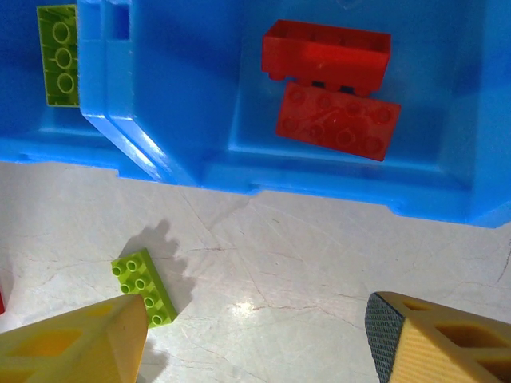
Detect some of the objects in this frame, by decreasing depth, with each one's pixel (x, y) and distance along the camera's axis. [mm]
- green toy brick: [136, 273]; 250 mm
- blue plastic bin: [31, 131]; 231 mm
- green toy brick: [57, 27]; 207 mm
- red toy brick: [342, 121]; 174 mm
- red toy brick: [336, 57]; 156 mm
- blue plastic bin: [180, 87]; 132 mm

